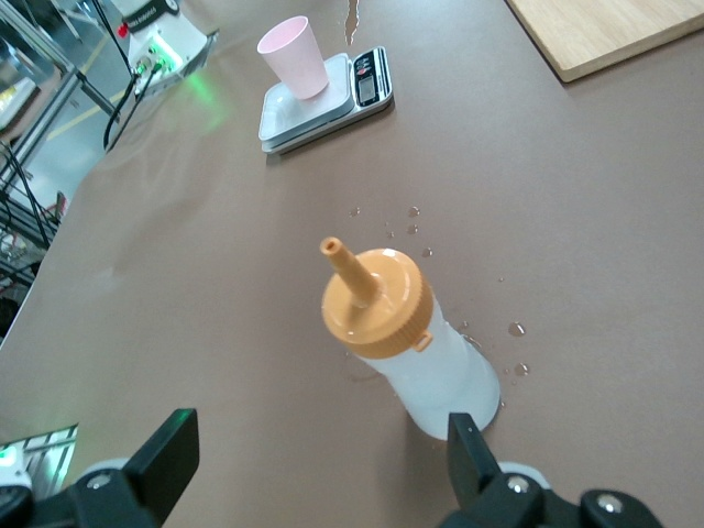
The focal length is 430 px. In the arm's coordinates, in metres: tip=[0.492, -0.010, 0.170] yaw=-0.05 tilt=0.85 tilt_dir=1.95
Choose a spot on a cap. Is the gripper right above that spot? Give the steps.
Cap: at (377, 297)
Going straight down, the gripper lands at: (448, 485)
Gap right in the image ≈ 0.019 m (measured in the arm's xy plane; from this camera angle, the point appears left of the landing spot)
Gap up in the image ≈ 0.057 m
Image right, in the arm's axes = (cos(yaw), sin(yaw)) = (cos(-0.05), sin(-0.05)) = (0.999, -0.050)
Image up, in the arm's axes = (-sin(yaw), cos(yaw)) = (0.050, 0.999)
Move = gap right × image right + gap up × image up = 0.019 × (0.999, -0.050) + 0.057 × (0.050, 0.999) = (0.022, 0.056) m
New position = tip + move = (0.492, -0.010) + (0.022, 0.056) = (0.514, 0.046) m
Distance to move = √(0.022² + 0.056²) = 0.060 m
Lined up (within 0.02 m)? 0.060 ≥ 0.02, so no
